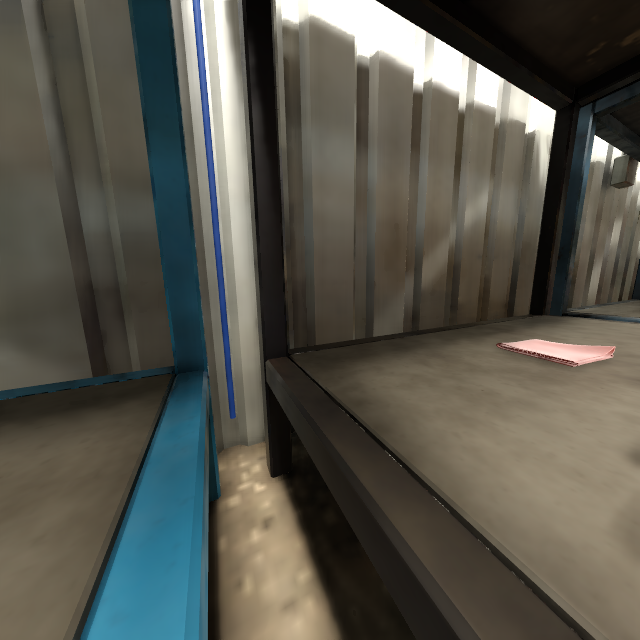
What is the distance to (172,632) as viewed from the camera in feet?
0.26

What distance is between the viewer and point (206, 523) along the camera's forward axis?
139mm

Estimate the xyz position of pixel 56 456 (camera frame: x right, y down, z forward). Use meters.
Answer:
(-0.185, 0.096, 0.162)

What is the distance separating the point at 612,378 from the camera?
269 mm

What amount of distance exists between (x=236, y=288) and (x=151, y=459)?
31.4 cm

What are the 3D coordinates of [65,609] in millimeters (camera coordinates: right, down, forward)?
(-94, 107, 85)

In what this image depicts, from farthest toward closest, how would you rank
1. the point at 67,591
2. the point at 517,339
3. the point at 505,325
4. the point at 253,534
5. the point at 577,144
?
the point at 577,144 → the point at 505,325 → the point at 517,339 → the point at 253,534 → the point at 67,591

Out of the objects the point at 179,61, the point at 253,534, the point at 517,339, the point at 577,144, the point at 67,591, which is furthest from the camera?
the point at 577,144

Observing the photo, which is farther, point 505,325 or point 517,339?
point 505,325

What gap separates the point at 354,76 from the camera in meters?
0.47

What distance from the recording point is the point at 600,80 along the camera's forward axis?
59.0 centimetres

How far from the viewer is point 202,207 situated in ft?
1.31

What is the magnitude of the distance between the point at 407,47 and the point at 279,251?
0.58m

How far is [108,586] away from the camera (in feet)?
0.30

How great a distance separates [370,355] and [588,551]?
0.898 feet

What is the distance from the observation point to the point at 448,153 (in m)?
0.60

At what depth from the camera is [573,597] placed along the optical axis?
0.282 ft

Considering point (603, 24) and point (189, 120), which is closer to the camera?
point (189, 120)

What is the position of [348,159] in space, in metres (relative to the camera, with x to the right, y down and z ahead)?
(0.060, -0.339, 0.488)

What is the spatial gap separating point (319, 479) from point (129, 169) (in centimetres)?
57.6

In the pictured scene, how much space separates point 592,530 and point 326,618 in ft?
0.88

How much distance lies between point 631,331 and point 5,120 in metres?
1.11

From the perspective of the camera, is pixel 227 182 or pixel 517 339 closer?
pixel 227 182
